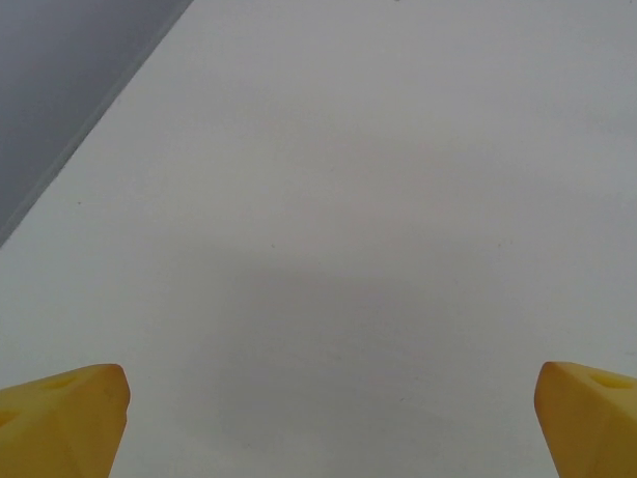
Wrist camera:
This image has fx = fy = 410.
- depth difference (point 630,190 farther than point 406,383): 3.9cm.
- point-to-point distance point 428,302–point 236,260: 9.3cm.
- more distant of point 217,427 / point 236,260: Point 236,260.
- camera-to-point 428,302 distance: 18.5cm.
